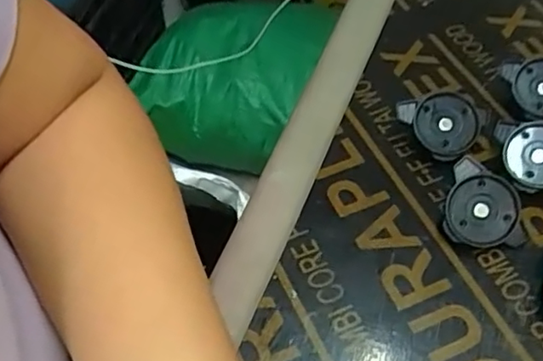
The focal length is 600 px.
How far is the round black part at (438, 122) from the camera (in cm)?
40.0
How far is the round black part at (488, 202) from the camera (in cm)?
36.2
